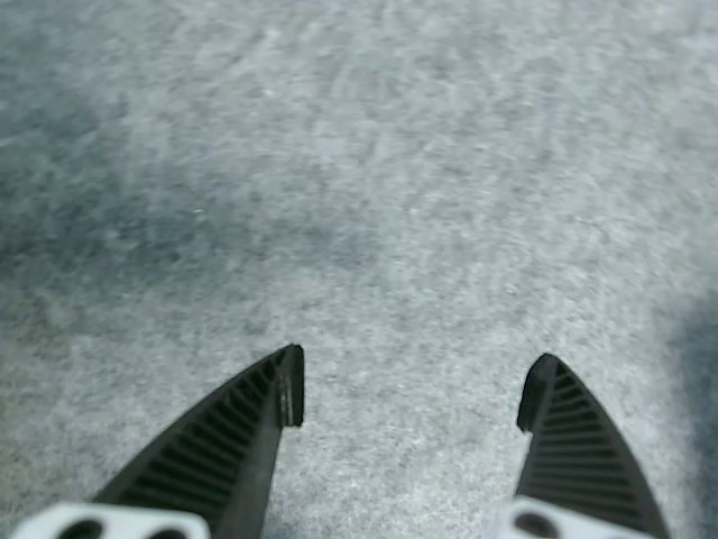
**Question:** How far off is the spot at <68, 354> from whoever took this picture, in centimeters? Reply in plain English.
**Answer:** The spot at <68, 354> has a depth from the camera of 19.3 centimeters.

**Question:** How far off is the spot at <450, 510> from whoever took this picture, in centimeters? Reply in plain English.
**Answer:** The spot at <450, 510> has a depth from the camera of 19.3 centimeters.

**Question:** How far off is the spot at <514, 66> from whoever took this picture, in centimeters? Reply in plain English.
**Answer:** The spot at <514, 66> has a depth from the camera of 18.1 centimeters.

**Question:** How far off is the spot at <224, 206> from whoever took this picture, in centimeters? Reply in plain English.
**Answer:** The spot at <224, 206> has a depth from the camera of 18.8 centimeters.

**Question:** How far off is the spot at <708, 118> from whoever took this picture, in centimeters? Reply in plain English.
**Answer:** The spot at <708, 118> has a depth from the camera of 17.9 centimeters.

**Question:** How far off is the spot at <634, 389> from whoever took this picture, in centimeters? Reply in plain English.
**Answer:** The spot at <634, 389> has a depth from the camera of 18.8 centimeters.

